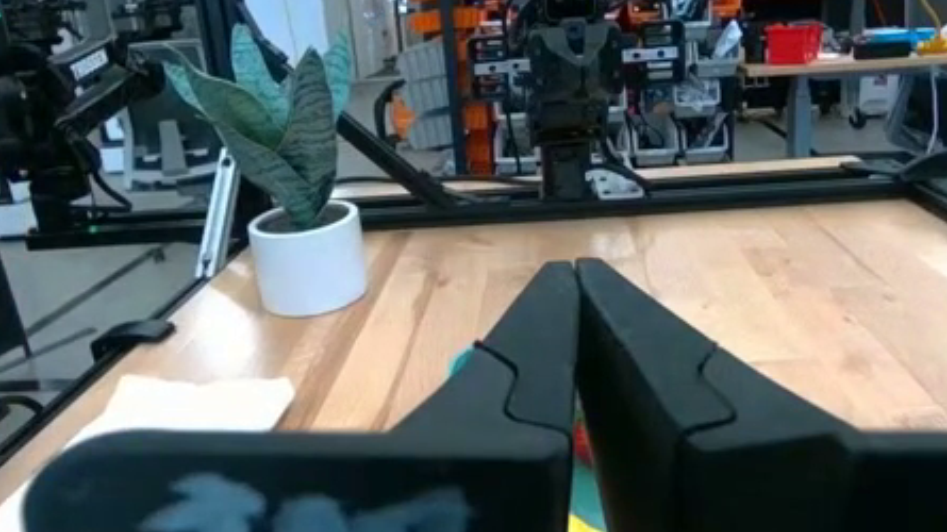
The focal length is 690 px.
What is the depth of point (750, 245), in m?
0.648
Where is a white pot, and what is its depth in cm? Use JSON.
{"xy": [309, 262], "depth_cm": 56.7}
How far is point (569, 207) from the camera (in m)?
0.757
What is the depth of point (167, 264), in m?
3.149
